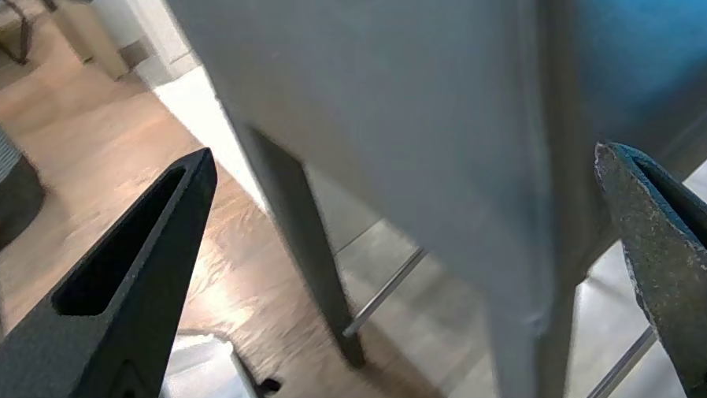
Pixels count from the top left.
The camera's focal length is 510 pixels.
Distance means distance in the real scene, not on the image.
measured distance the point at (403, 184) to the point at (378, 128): 3.7 cm.
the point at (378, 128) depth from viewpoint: 25.0 cm.
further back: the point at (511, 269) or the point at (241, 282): The point at (241, 282).
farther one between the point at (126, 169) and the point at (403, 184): The point at (126, 169).
